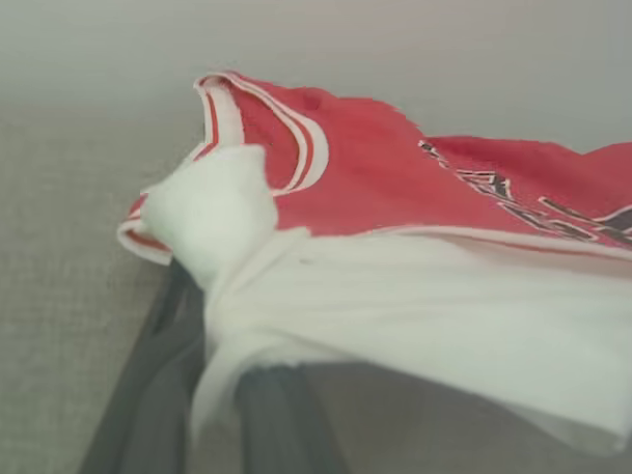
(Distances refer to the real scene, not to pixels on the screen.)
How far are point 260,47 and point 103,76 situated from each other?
144mm

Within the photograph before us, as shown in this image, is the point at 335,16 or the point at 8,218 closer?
the point at 8,218

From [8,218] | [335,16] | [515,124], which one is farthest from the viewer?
[515,124]

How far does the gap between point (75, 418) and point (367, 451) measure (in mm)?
99

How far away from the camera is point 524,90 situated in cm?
50.1

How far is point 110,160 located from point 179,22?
8.38 inches

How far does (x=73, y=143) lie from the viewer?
0.25 meters

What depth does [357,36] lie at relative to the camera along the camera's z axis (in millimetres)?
440

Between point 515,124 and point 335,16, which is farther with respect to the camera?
point 515,124

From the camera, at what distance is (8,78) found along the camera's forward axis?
397 mm

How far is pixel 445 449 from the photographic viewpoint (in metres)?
0.19

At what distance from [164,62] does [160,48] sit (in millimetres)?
13

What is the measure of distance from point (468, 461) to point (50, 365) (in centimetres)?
15.0

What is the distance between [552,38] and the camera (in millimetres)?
469

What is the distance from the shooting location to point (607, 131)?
1.800 feet

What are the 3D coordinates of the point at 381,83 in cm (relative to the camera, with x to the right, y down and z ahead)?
(5.9, -14.2, 47.3)

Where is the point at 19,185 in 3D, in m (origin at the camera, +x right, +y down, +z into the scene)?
(-0.136, -0.024, 0.216)

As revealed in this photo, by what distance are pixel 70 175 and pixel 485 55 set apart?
1.255 feet

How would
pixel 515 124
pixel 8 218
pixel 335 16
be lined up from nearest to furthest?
pixel 8 218 → pixel 335 16 → pixel 515 124

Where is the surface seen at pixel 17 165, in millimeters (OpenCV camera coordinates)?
(-144, -35, 225)

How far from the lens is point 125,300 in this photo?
188 mm

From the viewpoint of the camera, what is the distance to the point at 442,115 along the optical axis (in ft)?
1.66
